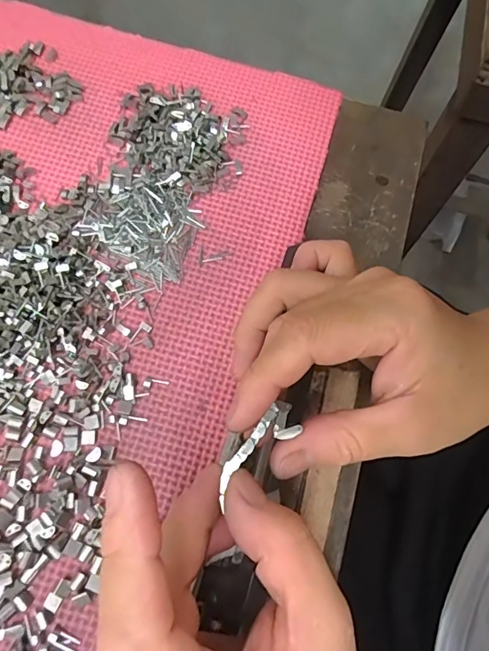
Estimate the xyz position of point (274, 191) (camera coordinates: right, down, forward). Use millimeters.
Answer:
(18, -78, 269)

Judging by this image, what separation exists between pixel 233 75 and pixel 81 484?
0.836ft

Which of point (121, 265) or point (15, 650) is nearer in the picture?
point (15, 650)

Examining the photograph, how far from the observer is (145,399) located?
232 millimetres

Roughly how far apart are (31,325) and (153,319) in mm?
58

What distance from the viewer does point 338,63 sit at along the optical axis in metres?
0.940

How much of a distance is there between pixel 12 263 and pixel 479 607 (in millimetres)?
325

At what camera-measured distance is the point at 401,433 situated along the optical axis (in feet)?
0.565

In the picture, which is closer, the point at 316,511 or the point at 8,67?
the point at 316,511

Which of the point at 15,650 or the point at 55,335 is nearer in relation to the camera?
the point at 15,650

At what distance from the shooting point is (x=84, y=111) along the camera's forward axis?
28.3 cm

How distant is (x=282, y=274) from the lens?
0.662ft

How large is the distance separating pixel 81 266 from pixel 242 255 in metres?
0.085

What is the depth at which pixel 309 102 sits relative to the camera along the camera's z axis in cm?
28.9

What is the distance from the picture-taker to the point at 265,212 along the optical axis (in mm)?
265

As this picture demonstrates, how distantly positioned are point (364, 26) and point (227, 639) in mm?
967

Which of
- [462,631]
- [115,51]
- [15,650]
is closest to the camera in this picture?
[15,650]

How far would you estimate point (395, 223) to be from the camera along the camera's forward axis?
10.99 inches

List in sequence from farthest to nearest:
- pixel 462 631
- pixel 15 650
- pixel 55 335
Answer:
pixel 462 631, pixel 55 335, pixel 15 650

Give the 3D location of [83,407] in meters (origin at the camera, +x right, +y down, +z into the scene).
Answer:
(-0.076, 0.039, 0.228)

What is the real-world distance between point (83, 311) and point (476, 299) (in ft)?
3.097

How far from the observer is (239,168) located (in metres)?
0.271

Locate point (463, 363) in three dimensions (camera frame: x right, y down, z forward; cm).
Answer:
(8.4, 1.5, 17.2)
